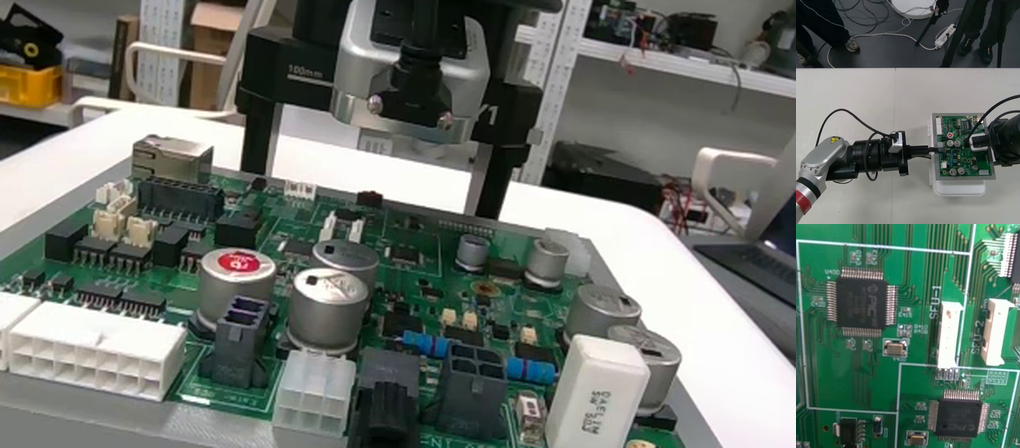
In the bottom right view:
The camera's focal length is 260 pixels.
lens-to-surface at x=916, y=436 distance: 61 millimetres
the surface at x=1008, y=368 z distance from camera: 55 millimetres
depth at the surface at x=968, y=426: 59 millimetres
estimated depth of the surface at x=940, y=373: 56 millimetres
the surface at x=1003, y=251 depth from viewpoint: 48 millimetres
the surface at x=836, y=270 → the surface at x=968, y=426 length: 44 millimetres
